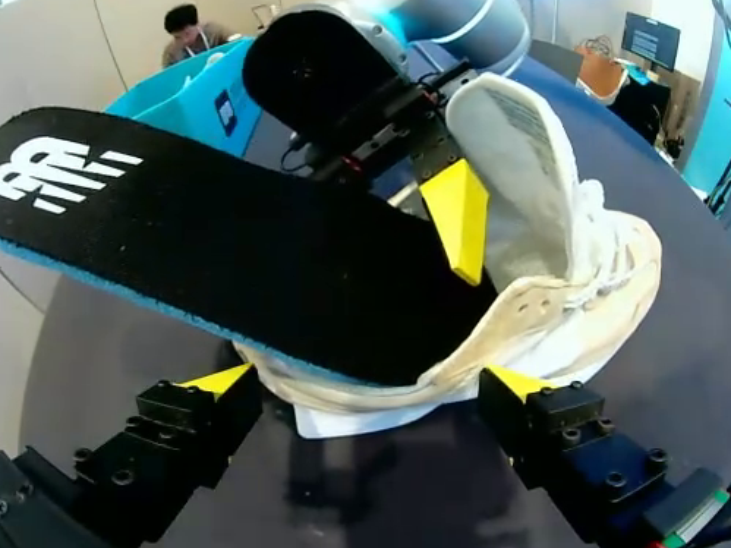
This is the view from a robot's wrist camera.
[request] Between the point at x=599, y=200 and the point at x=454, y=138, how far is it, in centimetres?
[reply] They're about 9.7 cm apart.
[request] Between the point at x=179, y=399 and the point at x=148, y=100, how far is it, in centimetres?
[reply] They're about 73.0 cm apart.
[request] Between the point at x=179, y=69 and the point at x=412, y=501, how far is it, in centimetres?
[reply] They're about 75.6 cm apart.
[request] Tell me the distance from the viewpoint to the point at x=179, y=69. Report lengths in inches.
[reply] The point at x=179, y=69 sits about 17.8 in away.
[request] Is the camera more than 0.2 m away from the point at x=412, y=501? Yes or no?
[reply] No
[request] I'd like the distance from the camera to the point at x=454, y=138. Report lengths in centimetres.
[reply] The point at x=454, y=138 sits about 11.8 cm away.
